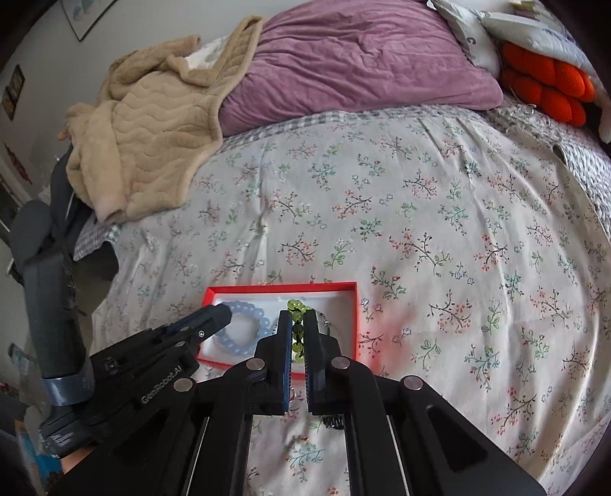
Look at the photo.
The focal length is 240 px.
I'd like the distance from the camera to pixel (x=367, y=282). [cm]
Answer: About 28.9 centimeters.
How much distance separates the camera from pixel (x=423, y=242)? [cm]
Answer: About 28.2 centimeters.
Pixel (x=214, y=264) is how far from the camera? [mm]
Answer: About 382 millimeters.
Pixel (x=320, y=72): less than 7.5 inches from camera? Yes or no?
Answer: No.
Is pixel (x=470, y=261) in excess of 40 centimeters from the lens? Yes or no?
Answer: No.
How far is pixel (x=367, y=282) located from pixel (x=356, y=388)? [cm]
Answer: About 23.5 centimeters.
